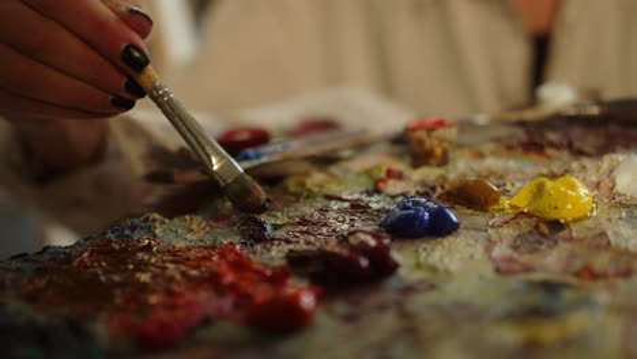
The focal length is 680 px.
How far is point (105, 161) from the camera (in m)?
0.43
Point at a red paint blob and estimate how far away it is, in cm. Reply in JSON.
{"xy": [222, 298], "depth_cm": 20.0}
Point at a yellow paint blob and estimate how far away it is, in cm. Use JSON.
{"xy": [554, 199], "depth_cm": 23.6}
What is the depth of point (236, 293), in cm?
20.3
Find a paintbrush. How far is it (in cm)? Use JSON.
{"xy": [282, 154], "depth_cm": 32.3}
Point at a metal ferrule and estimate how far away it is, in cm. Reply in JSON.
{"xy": [196, 136], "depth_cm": 26.6}
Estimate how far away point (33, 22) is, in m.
0.24
